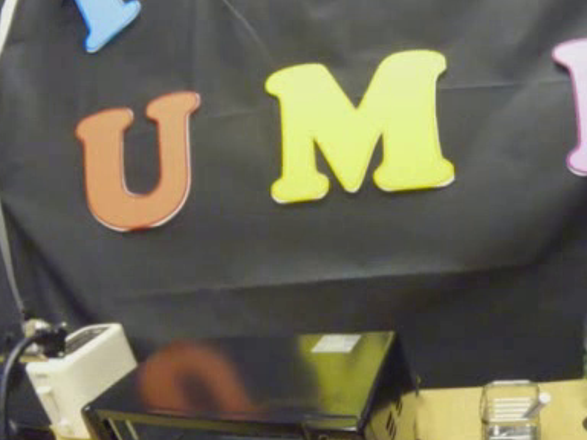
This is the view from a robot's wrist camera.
sensor-to-surface at (231, 260) distance	40 in
farther from viewpoint the surface at (408, 225) vs the surface at (306, 387)	the surface at (408, 225)
line length the surface at (127, 141) to the surface at (327, 12)	20 in
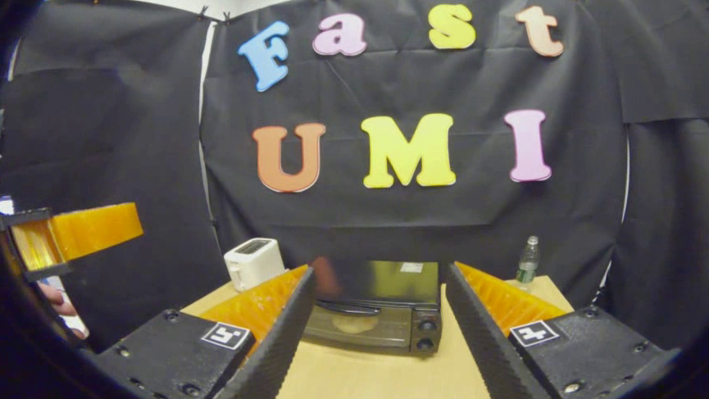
sensor-to-surface at (309, 88) distance	38 in
farther from viewpoint the surface at (548, 310) vs the surface at (556, 73)	the surface at (556, 73)
line length the surface at (353, 326) to the surface at (309, 88)	37 in
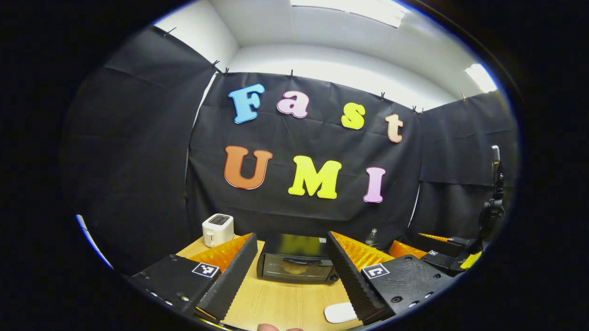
sensor-to-surface at (338, 135) distance	37 in
line length the surface at (252, 129) to the surface at (182, 178)	22 in
